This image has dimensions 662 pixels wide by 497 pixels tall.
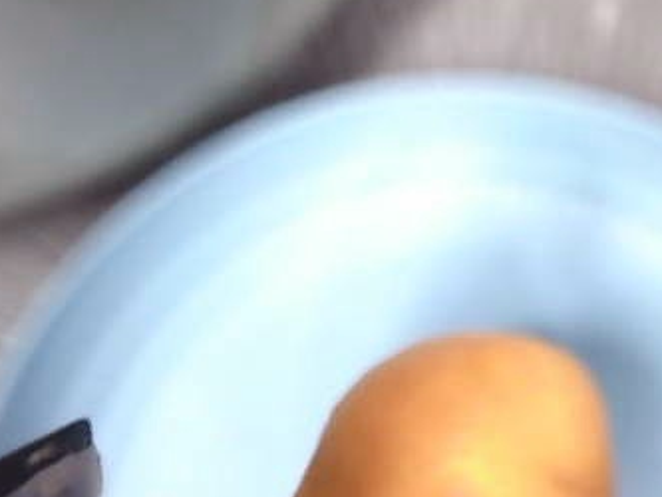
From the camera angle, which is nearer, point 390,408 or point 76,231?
point 390,408

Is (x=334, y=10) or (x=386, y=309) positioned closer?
(x=386, y=309)

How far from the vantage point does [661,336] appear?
0.631ft

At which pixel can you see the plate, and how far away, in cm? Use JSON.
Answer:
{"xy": [164, 374], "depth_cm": 21.1}

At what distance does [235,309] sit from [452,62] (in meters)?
0.08

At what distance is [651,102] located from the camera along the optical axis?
0.701ft

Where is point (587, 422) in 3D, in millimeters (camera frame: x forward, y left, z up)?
(145, -43, -29)

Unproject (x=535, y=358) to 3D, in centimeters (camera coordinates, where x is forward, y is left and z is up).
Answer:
(15.0, -3.5, -1.9)

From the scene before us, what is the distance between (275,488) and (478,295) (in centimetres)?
6.3

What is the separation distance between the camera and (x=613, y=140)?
0.19m

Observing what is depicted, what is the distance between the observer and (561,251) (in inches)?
7.96

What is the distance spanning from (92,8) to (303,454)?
0.336 feet

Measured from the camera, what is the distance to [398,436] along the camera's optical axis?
0.14 metres

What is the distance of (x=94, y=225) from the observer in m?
0.23

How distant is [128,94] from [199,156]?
0.03m

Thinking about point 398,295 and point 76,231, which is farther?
point 76,231

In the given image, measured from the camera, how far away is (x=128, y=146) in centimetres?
20.0

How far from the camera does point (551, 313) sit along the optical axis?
0.655ft
